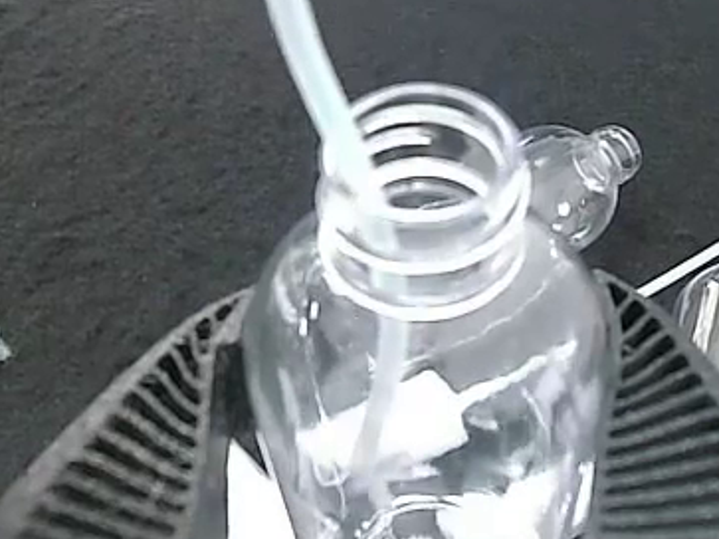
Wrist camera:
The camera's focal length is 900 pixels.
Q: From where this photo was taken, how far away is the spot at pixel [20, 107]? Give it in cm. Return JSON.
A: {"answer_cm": 35.0}
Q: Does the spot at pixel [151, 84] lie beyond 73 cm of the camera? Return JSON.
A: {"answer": false}
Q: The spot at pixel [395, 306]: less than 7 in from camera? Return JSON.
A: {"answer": true}
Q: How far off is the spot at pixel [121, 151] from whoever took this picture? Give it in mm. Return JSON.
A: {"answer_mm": 332}
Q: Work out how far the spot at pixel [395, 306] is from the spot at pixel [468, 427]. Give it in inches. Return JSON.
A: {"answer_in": 0.7}
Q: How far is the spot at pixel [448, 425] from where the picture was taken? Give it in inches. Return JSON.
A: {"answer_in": 4.4}
